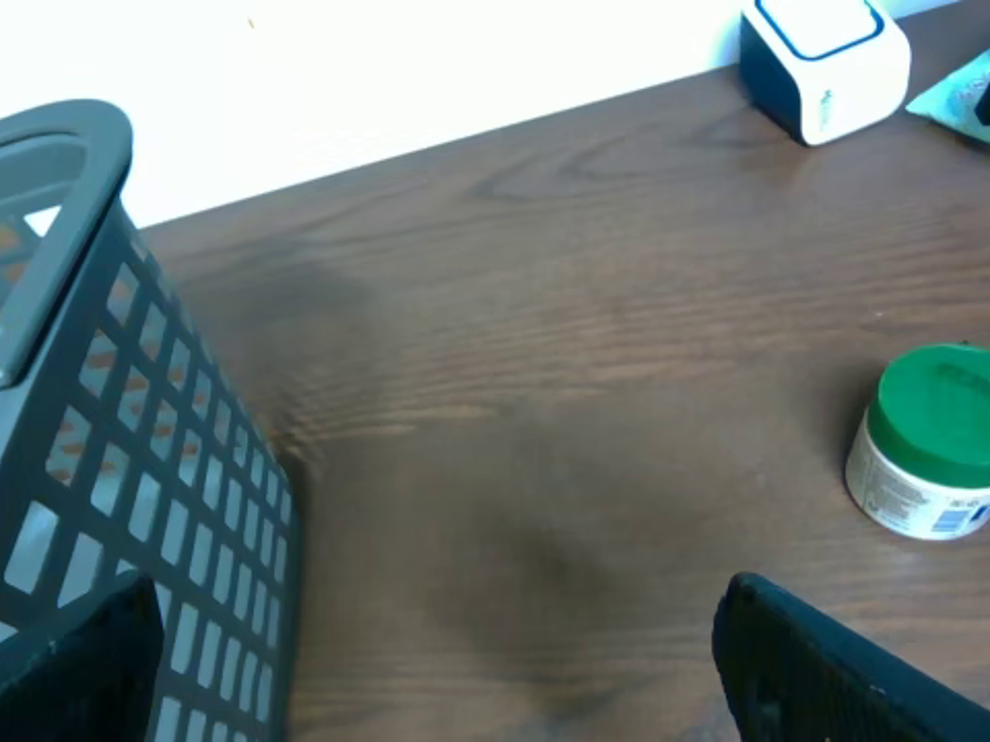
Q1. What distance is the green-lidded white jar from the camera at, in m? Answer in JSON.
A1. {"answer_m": 0.294}

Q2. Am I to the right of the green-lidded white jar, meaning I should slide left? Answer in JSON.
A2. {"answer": false}

